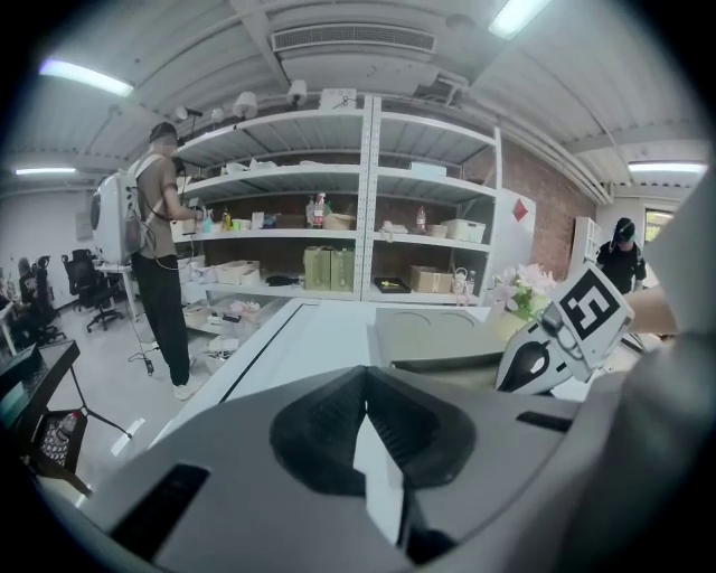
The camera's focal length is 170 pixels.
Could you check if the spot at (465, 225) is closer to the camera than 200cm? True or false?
True

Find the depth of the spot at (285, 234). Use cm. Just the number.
103.6

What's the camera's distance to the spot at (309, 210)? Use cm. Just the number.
130.3

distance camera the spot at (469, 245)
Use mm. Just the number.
1068

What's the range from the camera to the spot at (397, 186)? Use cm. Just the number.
120.4

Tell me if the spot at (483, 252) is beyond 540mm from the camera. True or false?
True

